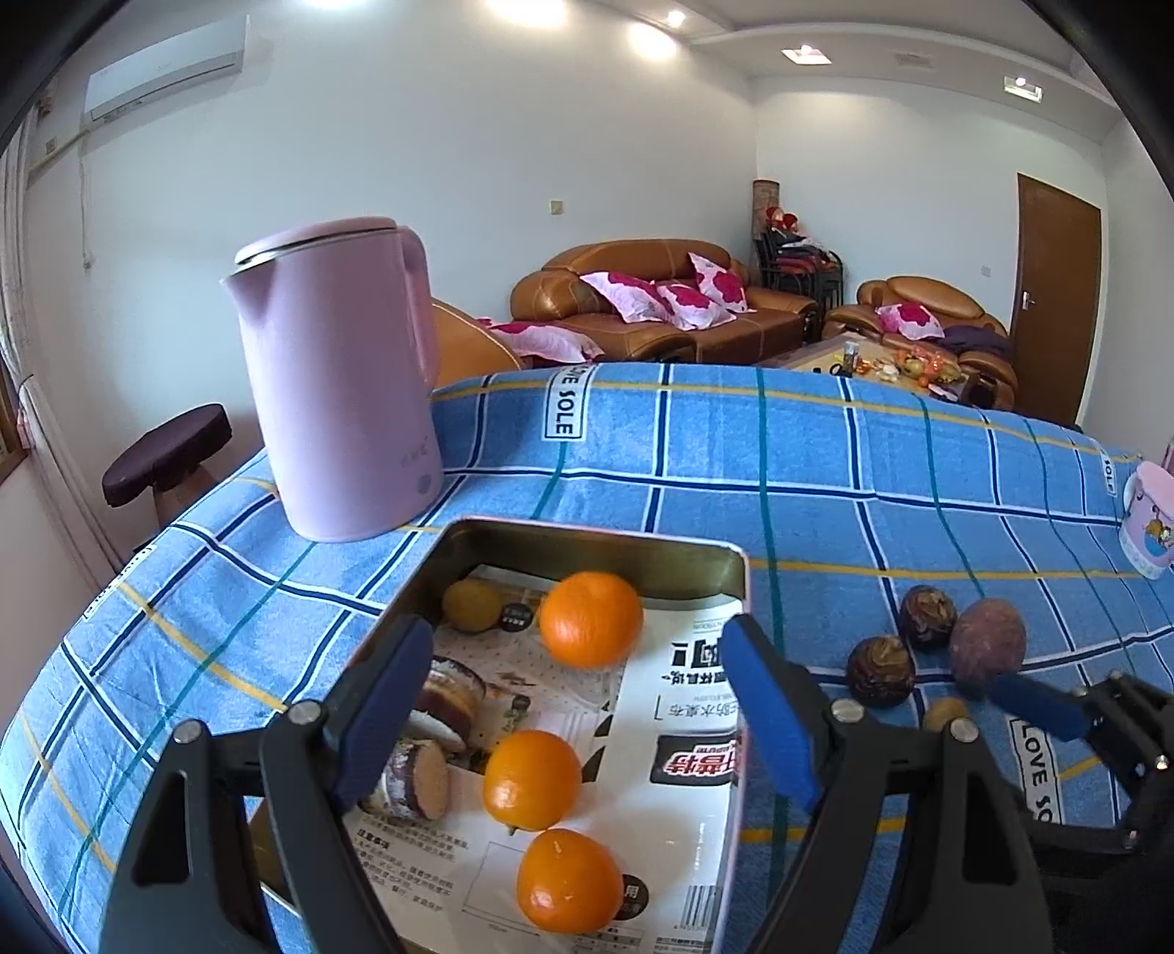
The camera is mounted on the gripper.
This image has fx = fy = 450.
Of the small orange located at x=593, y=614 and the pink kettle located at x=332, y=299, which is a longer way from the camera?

The pink kettle

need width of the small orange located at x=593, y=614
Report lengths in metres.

0.045 m

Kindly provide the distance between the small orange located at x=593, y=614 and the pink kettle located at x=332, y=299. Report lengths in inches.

8.9 in

